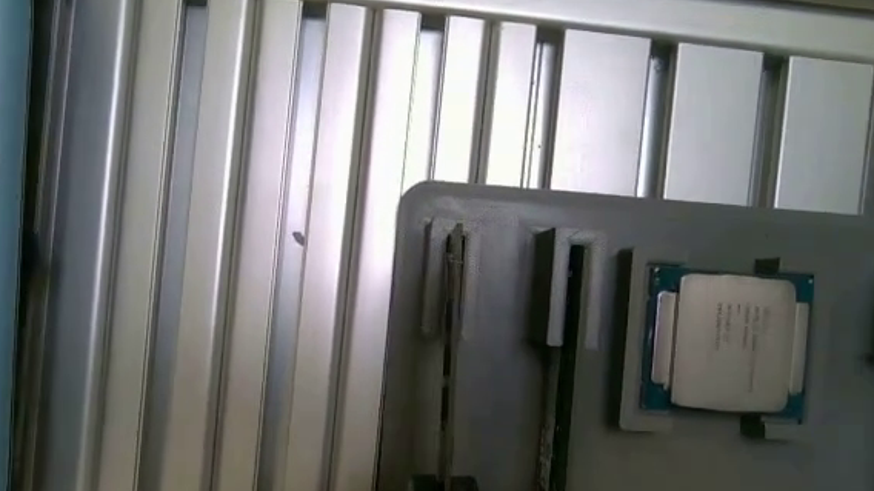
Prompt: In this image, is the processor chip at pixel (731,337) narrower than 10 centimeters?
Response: Yes

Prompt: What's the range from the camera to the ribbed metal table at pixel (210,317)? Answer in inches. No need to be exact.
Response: 8 inches

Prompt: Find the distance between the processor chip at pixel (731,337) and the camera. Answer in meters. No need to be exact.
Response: 0.19 meters

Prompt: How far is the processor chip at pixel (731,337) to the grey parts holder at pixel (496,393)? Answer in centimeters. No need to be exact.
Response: 8 centimeters

